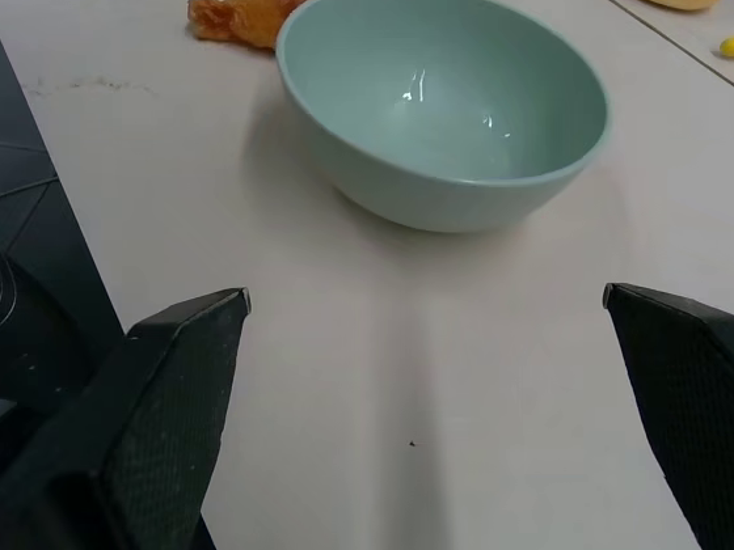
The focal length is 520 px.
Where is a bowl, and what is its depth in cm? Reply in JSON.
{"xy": [448, 110], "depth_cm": 26.1}
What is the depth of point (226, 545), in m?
0.146
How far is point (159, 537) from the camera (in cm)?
6.4
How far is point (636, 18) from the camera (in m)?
0.398
